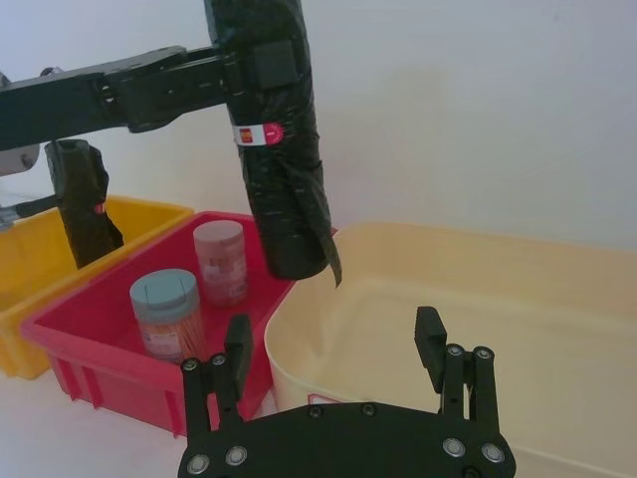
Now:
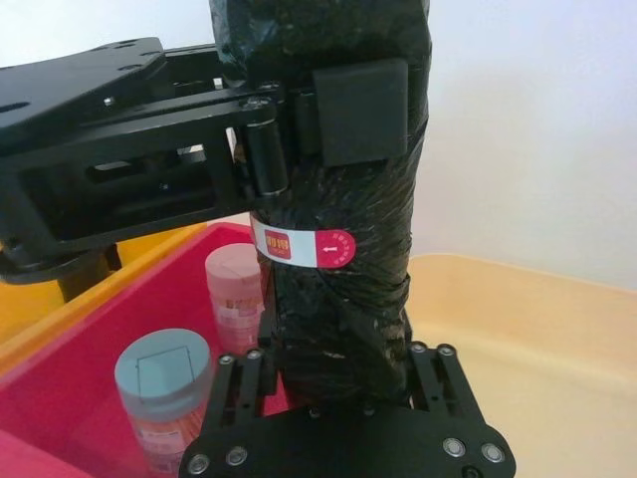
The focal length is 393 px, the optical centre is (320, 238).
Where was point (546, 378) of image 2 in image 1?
[462, 312]
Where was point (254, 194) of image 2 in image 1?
moved
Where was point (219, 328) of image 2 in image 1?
[205, 285]
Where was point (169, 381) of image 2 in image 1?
[168, 295]
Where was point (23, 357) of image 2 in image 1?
[61, 295]
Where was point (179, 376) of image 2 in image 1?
[175, 292]
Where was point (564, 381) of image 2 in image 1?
[475, 314]
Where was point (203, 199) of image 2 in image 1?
moved
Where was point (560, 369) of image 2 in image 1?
[474, 306]
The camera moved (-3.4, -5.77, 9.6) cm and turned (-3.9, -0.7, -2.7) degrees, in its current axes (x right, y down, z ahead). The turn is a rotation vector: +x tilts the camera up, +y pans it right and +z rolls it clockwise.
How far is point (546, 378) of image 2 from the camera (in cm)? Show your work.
Match in image 1: (462, 312)
Lens distortion: small
With the camera's turn undone = (462, 312) rotated by (3.9, 0.7, 2.7) degrees = (463, 292)
Shift in y = 292 - 378 = -86 px
Pixels from centre = 292 - 238 = 54 px
Depth = (focal length · move down - pixels from centre · move ahead) / shift = (393 · (-5.77) - 54 · 9.6) / (-86) = (-2267.61 - 518.4) / (-86) = -2786.01 / (-86) = 32.4 cm
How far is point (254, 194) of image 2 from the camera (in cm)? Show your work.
Match in image 1: it moved, so can't triangulate
Depth ≈ 8.4 cm
